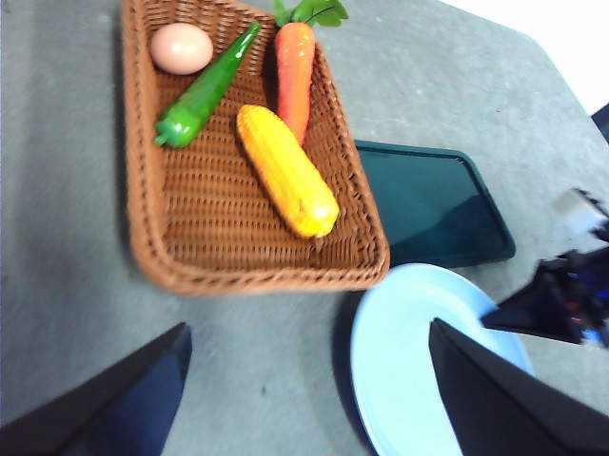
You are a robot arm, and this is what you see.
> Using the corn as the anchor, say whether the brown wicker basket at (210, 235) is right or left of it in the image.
left
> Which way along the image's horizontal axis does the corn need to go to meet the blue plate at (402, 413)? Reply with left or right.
right
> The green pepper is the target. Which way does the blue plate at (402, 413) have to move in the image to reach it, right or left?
left
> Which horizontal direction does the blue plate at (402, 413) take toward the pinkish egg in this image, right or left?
left
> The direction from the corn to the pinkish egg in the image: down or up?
up
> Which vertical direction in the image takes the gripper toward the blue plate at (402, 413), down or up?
down
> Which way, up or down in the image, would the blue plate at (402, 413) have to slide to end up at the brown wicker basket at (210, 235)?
up
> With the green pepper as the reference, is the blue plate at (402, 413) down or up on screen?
down
